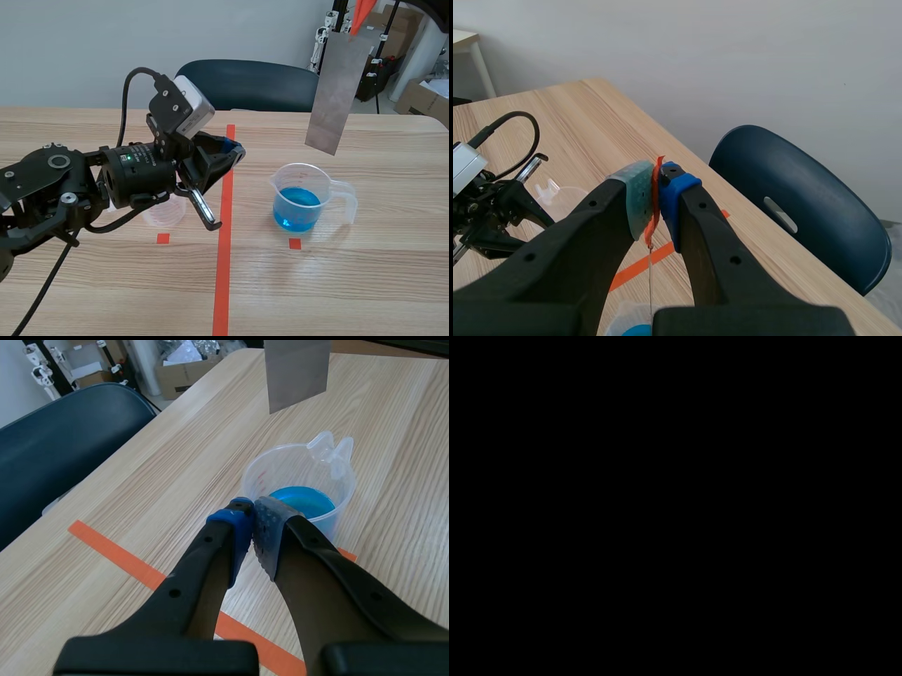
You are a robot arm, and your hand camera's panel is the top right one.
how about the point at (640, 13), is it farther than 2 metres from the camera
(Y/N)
N
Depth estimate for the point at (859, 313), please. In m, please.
roughly 0.430 metres
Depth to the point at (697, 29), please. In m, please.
roughly 0.993 metres
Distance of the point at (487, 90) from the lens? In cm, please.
roughly 132.0 centimetres
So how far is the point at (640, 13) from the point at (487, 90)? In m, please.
roughly 0.877 metres
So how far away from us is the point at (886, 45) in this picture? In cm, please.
roughly 87.3 centimetres
